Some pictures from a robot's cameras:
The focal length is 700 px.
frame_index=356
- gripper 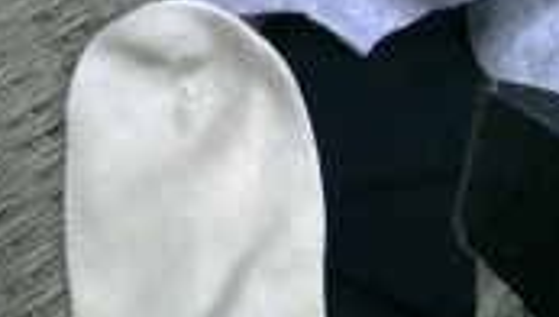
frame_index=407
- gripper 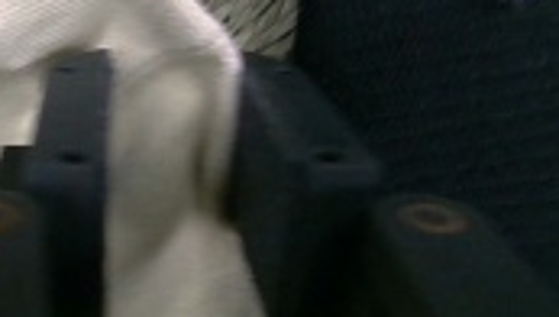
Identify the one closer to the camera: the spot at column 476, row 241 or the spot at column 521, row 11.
the spot at column 476, row 241

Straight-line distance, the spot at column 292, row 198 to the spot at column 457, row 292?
20 mm

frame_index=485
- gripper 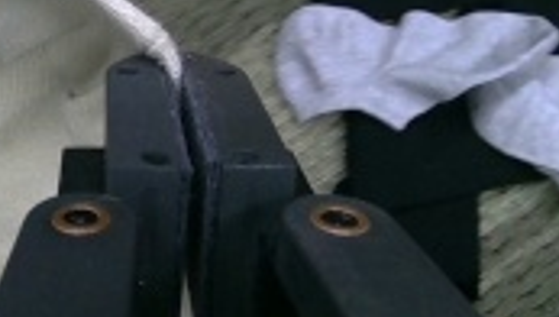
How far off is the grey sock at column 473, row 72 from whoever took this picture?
378 mm

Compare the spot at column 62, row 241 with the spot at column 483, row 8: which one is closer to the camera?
the spot at column 62, row 241

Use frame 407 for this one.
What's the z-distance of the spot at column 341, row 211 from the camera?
80 mm

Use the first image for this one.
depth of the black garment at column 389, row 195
230 mm

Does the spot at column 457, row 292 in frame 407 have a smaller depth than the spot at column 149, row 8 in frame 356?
yes

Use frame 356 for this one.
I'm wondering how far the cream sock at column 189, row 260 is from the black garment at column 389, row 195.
66 mm

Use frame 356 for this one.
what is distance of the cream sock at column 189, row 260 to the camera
208 mm

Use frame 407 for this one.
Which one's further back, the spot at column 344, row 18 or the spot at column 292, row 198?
the spot at column 344, row 18

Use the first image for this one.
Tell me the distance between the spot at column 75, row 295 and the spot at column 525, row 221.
147 mm

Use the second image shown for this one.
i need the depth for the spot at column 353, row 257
83 mm

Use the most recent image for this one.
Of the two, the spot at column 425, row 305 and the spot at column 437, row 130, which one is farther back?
the spot at column 437, row 130

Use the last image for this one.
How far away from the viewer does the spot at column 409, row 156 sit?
400 mm

